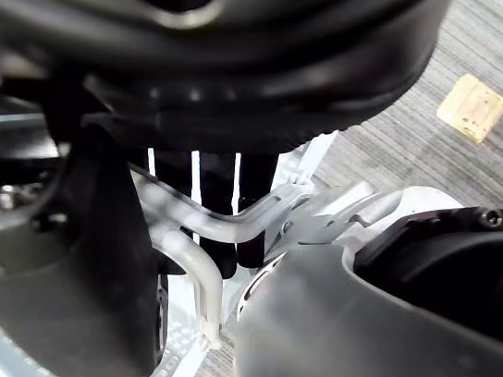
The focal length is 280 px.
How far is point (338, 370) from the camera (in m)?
0.073
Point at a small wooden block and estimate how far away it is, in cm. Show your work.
Location: (472, 107)
Opposite edges: (450, 92), (494, 124)
Size in the image = sqrt((494 - 450)**2 + (124 - 92)**2) = 54 px
Actual size ~ 11.4 cm
Distance = focal length * actual size / size in the image = 280 * 11.4 / 54 = 59.1 cm
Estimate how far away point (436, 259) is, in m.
0.116
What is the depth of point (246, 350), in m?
0.104
